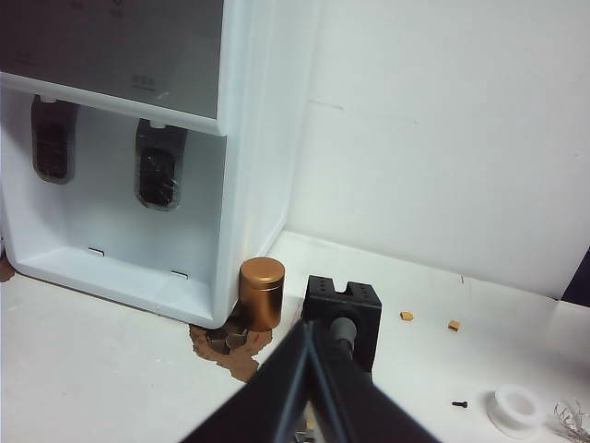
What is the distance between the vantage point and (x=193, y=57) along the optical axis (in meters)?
0.301

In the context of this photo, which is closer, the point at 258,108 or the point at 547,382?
the point at 258,108

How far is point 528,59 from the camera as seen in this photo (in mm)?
485

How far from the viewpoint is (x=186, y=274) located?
18.32 inches

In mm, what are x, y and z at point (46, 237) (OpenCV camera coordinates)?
(-280, 19, 465)

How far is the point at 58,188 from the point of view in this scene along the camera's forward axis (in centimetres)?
44.4

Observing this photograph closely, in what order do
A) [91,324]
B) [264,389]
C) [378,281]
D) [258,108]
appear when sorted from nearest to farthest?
[264,389], [258,108], [91,324], [378,281]

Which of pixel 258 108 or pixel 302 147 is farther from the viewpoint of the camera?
pixel 302 147

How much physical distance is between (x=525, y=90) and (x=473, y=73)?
0.065m

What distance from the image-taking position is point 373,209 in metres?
0.607

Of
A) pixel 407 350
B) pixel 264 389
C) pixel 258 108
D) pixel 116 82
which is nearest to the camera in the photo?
pixel 264 389

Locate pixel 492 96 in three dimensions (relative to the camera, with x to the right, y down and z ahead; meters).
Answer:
(0.233, -0.150, 0.510)

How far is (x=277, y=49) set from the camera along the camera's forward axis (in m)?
0.372

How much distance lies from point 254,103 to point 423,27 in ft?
0.882

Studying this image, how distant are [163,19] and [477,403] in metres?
0.425

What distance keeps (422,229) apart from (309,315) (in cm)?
28.3

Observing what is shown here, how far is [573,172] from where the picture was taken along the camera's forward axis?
0.525 m

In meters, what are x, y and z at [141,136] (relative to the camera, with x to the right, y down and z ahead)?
(-0.135, -0.072, 0.357)

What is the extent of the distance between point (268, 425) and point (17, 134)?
1.427ft

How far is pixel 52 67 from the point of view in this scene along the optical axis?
32.9cm

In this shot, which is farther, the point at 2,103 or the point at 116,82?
the point at 2,103

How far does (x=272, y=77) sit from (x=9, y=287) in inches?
13.74

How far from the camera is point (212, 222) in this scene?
398 mm
